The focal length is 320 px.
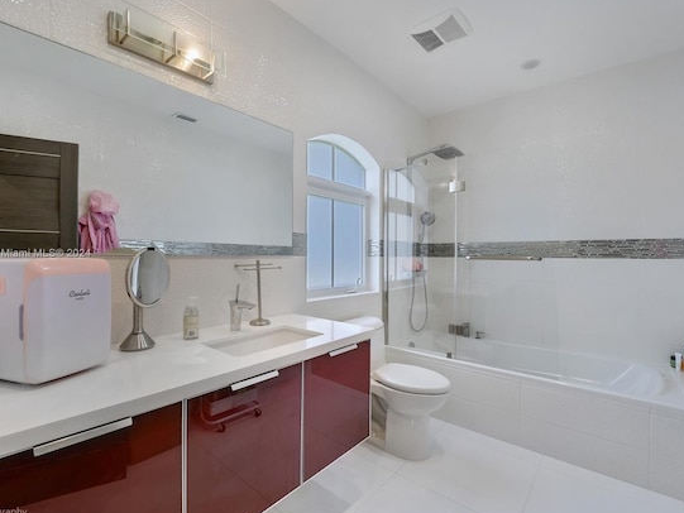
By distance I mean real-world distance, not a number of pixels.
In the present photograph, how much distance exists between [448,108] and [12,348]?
353 centimetres

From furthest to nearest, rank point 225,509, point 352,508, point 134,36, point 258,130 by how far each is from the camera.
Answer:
1. point 258,130
2. point 352,508
3. point 134,36
4. point 225,509

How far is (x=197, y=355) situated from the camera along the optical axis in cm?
115

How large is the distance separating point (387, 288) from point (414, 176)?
3.55 feet

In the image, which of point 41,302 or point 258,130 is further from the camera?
point 258,130

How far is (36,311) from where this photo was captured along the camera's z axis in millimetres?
801

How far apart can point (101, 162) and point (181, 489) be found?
1196 millimetres

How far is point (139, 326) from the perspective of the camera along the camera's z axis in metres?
1.22

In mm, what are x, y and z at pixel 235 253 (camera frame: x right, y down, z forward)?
(-578, -19, 1710)

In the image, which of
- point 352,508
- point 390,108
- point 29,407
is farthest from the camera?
point 390,108

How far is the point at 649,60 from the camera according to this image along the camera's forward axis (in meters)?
2.37

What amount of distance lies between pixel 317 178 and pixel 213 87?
92 centimetres

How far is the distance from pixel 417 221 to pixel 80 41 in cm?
257

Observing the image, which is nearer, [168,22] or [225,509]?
[225,509]

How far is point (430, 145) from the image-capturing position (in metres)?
3.46

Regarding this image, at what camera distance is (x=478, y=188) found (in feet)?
10.1

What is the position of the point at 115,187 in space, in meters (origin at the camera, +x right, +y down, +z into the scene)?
(-0.93, -0.28, 1.27)

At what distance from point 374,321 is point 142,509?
69.9 inches

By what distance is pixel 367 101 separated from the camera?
2603 mm

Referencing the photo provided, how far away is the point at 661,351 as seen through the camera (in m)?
2.31

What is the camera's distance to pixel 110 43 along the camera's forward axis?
1247 millimetres

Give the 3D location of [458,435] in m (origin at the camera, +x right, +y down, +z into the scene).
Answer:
(0.78, 1.20, 2.17)

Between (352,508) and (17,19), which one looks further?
(352,508)
